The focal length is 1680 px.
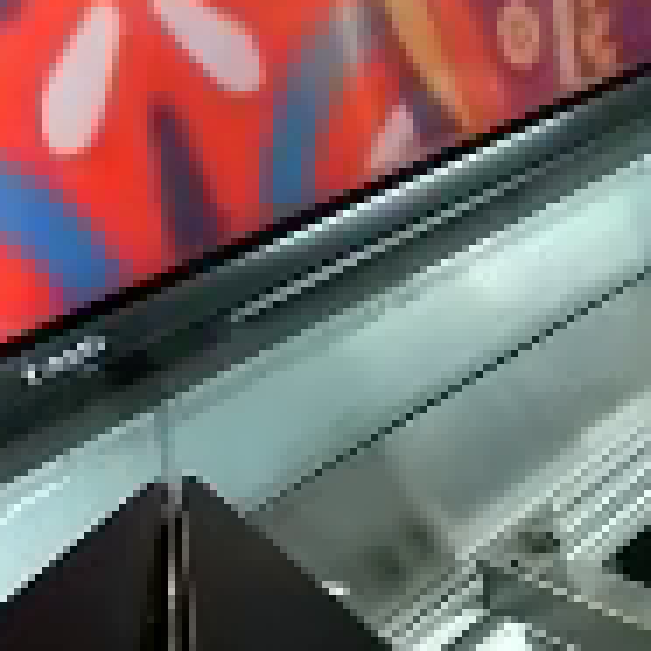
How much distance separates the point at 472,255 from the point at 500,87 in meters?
0.066

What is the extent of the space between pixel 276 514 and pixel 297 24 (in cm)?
14.3

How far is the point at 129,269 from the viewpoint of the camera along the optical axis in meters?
0.445

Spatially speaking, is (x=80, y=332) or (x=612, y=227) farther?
(x=612, y=227)

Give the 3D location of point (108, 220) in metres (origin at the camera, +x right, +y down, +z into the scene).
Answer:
(-0.057, -0.028, 0.439)

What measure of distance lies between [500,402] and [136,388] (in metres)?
0.159

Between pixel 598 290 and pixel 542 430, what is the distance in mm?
59

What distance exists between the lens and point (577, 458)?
59.0cm

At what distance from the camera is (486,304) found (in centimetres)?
55.4

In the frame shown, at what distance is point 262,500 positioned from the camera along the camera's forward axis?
0.472 m

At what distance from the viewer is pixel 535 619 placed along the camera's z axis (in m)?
0.503

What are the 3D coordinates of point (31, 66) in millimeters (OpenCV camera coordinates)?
(-74, -65, 418)

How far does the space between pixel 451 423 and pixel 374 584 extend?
0.060 metres

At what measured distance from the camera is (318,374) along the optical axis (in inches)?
19.36

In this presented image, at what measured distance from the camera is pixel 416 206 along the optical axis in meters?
0.537

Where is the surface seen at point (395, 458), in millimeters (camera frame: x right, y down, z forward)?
(21, 41, 519)

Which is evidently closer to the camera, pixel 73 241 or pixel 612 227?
pixel 73 241

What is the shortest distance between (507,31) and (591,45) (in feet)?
0.188

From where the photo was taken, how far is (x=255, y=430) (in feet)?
1.546

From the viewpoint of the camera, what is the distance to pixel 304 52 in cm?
49.8

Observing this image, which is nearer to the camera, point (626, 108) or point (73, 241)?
point (73, 241)
